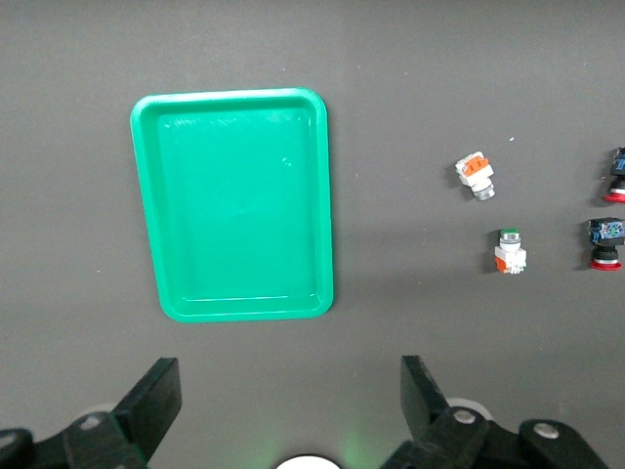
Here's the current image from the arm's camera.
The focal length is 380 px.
What is the current distance between the fingertips and the green tray at (232, 163)?
[A] 0.203 m [B] 0.431 m

B

